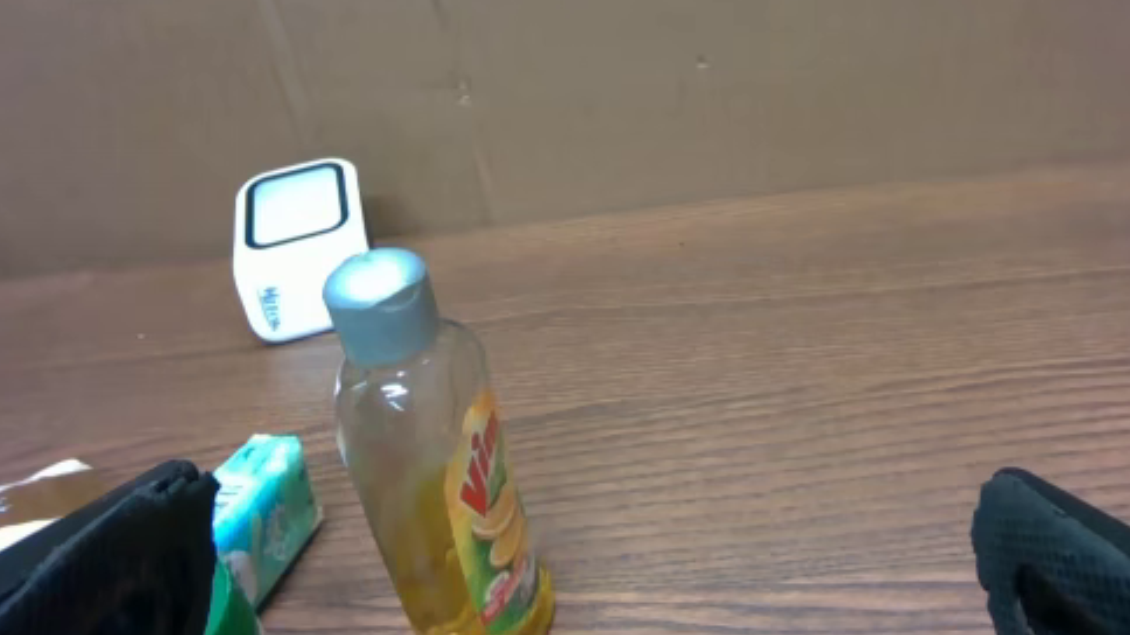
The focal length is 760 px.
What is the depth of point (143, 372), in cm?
52.0
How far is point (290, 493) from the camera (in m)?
0.336
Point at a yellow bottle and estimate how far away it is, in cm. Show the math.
Pixel: (421, 442)
Edge pixels: (354, 479), (504, 435)
Apparent size = √((504 - 354)² + (479 - 435)²) = 156 px
Actual size ≈ 4.9 cm
Depth = focal length × actual size / apparent size = 760 × 4.9 / 156 = 23.9 cm
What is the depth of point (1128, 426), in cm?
34.2
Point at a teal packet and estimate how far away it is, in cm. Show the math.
Pixel: (264, 519)
Edge pixels: (243, 446), (282, 573)
Apparent size = √((282 - 243)² + (573 - 446)²) = 133 px
Actual size ≈ 5.8 cm
Depth = focal length × actual size / apparent size = 760 × 5.8 / 133 = 33.1 cm
